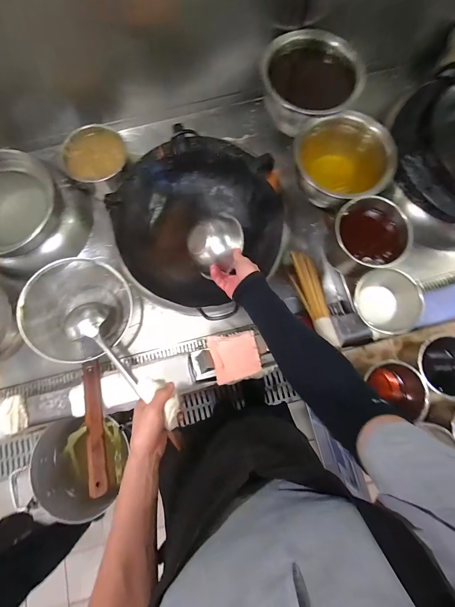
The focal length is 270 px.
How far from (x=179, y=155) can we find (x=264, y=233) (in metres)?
0.334

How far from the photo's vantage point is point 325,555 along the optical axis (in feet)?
0.756

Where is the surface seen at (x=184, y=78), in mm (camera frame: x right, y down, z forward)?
(-192, -994, 1200)

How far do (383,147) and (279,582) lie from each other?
894 mm

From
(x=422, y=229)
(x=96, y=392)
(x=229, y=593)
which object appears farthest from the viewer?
(x=422, y=229)

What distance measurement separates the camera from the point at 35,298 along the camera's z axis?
764 mm

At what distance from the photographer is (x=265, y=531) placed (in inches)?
10.79

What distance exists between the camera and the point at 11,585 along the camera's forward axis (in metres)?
0.782

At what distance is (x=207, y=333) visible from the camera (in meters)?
0.862

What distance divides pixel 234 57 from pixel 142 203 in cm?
86.8

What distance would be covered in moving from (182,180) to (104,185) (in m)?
0.268

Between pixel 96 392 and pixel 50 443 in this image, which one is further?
pixel 50 443

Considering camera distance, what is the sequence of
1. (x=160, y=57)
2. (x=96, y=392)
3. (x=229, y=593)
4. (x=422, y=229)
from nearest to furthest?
(x=229, y=593)
(x=96, y=392)
(x=422, y=229)
(x=160, y=57)

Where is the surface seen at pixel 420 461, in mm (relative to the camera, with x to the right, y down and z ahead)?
(190, 155, 267)

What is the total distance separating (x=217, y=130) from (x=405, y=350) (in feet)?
3.232

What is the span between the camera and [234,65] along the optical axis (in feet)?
3.706

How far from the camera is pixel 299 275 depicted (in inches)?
30.77

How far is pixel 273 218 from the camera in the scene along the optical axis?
2.472 feet

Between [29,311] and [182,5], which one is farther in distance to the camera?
[182,5]

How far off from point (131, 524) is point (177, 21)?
1579 millimetres

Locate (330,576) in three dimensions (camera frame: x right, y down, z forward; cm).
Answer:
(8.1, 21.5, 21.4)

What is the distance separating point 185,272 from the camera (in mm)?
816

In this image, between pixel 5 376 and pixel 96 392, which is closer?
pixel 96 392
